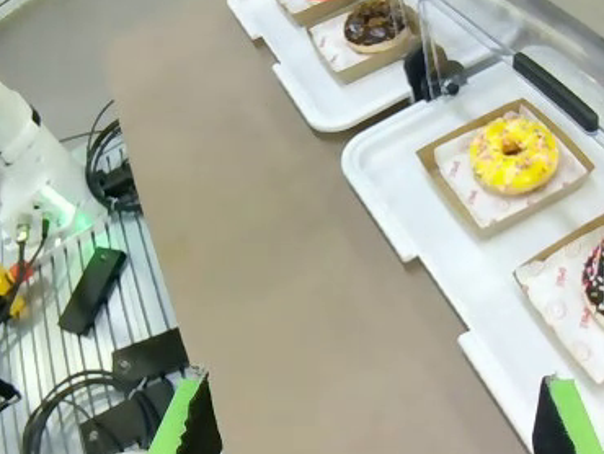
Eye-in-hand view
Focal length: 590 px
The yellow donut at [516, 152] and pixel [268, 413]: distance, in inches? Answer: About 14.6 inches
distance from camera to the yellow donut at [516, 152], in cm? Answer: About 60.2 centimeters
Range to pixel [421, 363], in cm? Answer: About 51.9 centimeters
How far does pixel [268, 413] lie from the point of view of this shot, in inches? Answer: About 21.3 inches
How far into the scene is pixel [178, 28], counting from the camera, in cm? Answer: About 102.7 centimeters
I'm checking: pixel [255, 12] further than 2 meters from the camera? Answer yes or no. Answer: No
